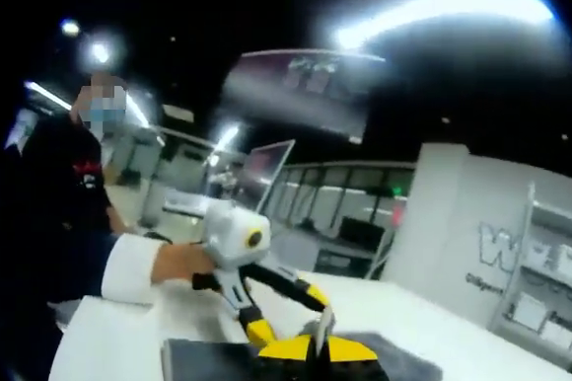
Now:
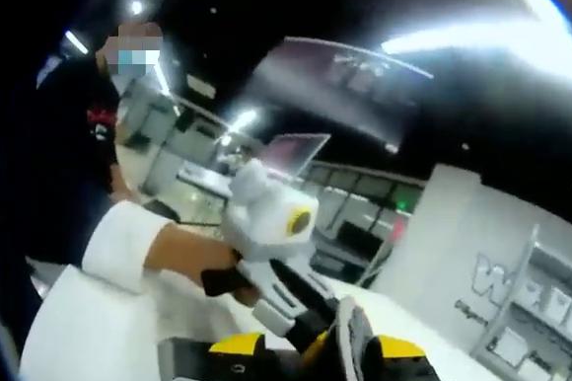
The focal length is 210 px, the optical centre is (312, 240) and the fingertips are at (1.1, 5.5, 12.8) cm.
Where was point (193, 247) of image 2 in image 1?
[185, 257]
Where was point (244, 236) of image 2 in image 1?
[218, 253]
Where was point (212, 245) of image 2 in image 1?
[200, 255]
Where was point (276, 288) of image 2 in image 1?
[234, 289]
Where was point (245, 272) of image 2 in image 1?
[217, 278]
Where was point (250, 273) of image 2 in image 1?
[220, 278]
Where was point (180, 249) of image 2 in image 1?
[176, 261]
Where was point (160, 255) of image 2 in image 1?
[161, 269]
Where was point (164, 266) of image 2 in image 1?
[165, 277]
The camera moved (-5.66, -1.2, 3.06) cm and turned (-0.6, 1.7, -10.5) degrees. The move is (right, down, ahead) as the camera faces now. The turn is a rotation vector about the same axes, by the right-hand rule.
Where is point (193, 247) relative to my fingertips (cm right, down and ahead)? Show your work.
Match in image 1: (185, 257)
Lens distortion: too large to triangulate
Estimated depth ~ 21.8 cm
Right of the camera ~ -14.0 cm
Down from the camera ~ 0.8 cm
Offset = (right, down, depth) - fingertips = (-14.0, 0.8, 21.8) - (1.1, 5.5, 12.8) = (-15.1, -4.7, 9.0) cm
Would the fingertips close on that exact spot? no
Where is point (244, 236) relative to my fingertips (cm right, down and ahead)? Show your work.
Match in image 1: (218, 253)
Lens distortion: too large to triangulate
Estimated depth ~ 19.1 cm
Right of the camera ~ -6.5 cm
Down from the camera ~ -0.4 cm
Offset = (right, down, depth) - fingertips = (-6.5, -0.4, 19.1) - (1.1, 5.5, 12.8) = (-7.6, -5.9, 6.3) cm
Would the fingertips close on that exact spot? no
